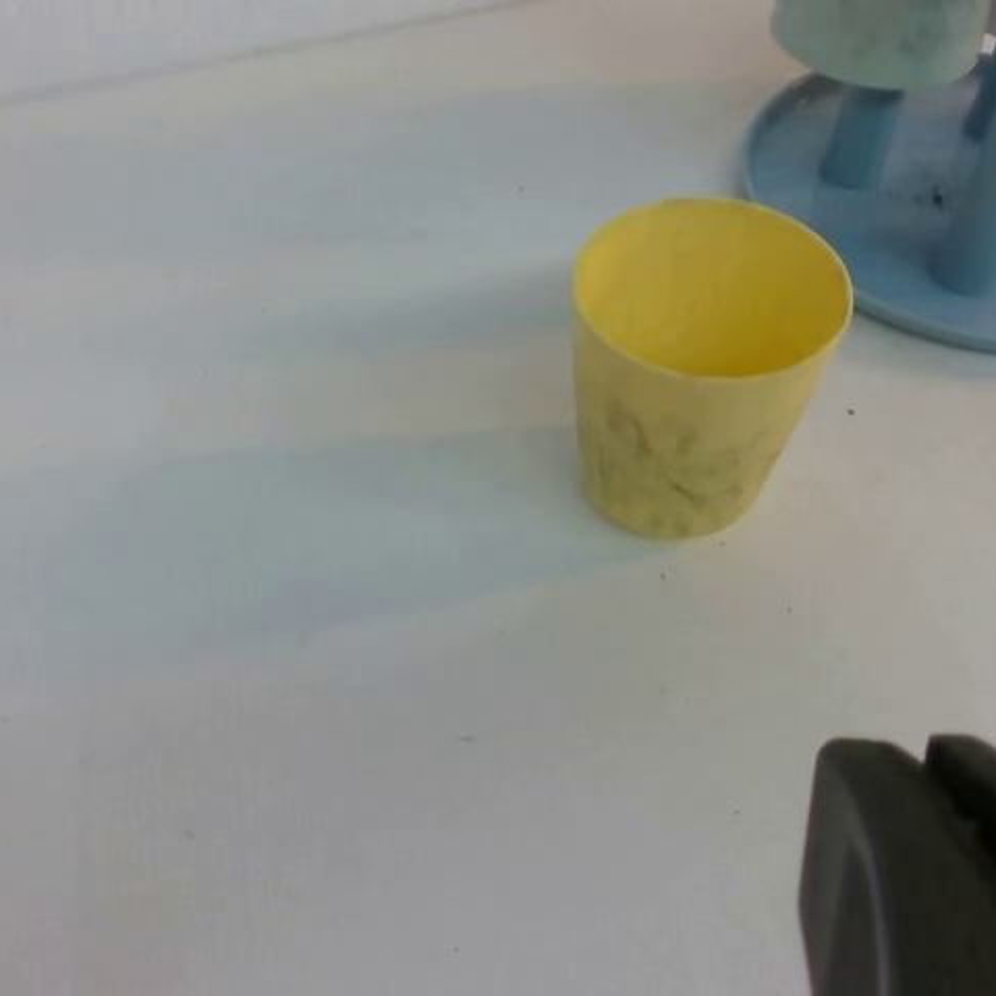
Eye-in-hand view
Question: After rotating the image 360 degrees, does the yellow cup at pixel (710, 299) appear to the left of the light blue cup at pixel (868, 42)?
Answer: yes

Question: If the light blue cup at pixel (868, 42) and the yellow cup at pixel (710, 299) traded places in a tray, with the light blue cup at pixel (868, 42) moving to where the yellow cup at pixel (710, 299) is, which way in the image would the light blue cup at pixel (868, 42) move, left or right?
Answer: left

